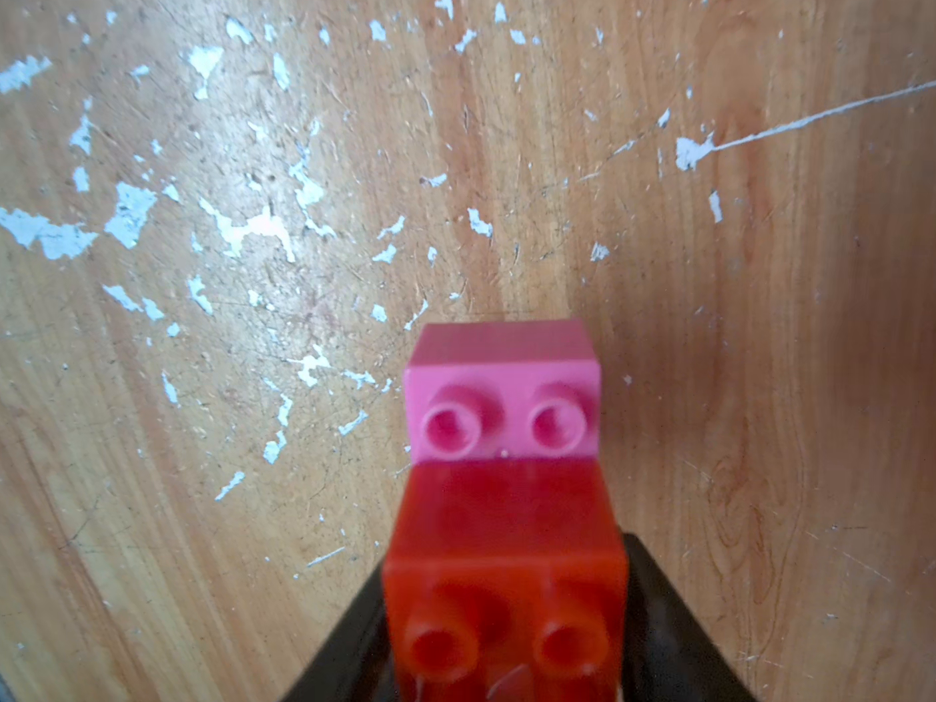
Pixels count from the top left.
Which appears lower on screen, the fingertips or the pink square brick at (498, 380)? the fingertips
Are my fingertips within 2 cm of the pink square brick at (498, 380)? no
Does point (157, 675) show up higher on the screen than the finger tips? no
